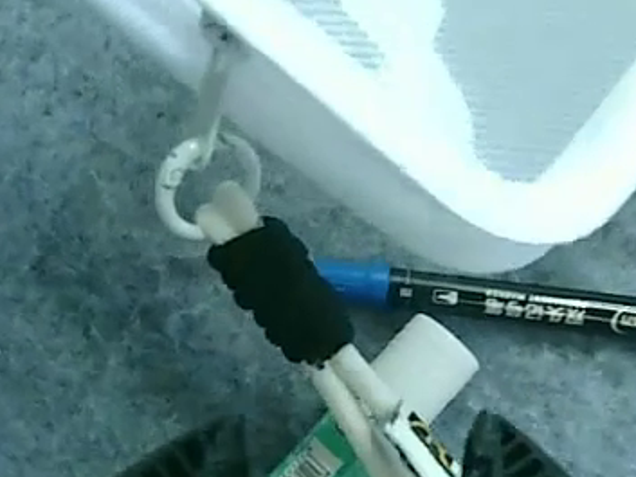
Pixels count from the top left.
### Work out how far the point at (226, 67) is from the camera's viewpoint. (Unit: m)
Close to 0.140 metres.

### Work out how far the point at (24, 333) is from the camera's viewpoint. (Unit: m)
Close to 0.209 metres.

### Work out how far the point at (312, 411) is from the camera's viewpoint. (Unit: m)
Close to 0.202 metres.

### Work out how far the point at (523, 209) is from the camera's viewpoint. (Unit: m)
Close to 0.132 metres.

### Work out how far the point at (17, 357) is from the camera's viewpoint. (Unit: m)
Close to 0.207 metres.

